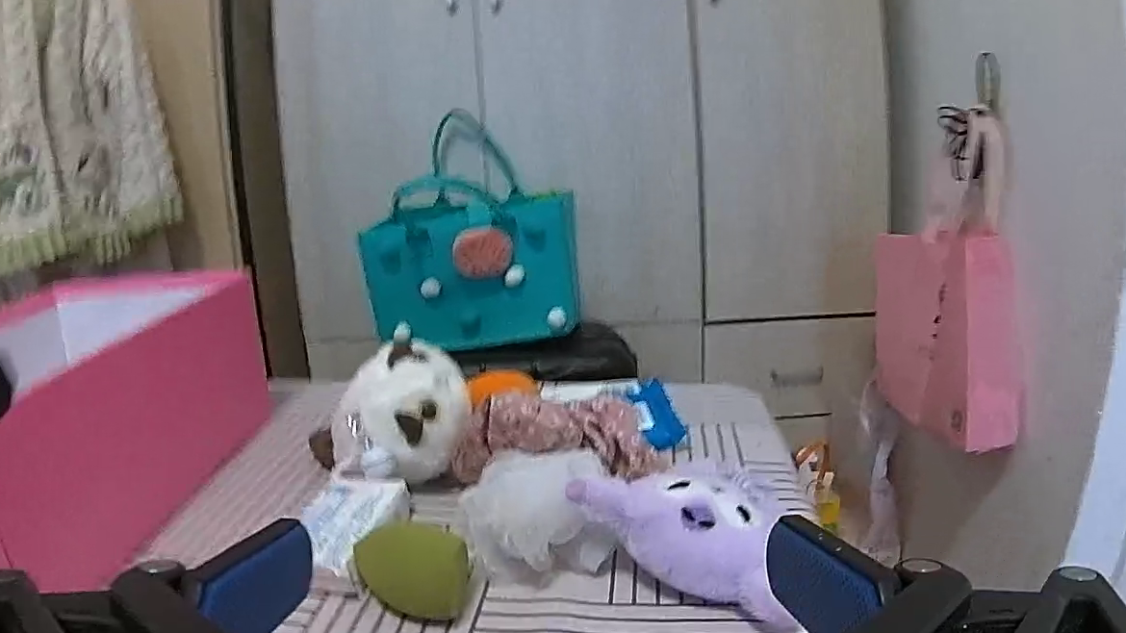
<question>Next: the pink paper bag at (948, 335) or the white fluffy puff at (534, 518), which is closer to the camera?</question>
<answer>white fluffy puff</answer>
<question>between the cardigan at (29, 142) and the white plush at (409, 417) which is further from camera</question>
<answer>cardigan</answer>
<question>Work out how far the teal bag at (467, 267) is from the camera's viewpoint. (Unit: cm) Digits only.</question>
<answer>100.2</answer>
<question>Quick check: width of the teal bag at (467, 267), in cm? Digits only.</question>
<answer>31.2</answer>
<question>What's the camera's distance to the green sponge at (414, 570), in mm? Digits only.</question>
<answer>283</answer>
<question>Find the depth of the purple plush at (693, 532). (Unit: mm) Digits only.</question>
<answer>285</answer>
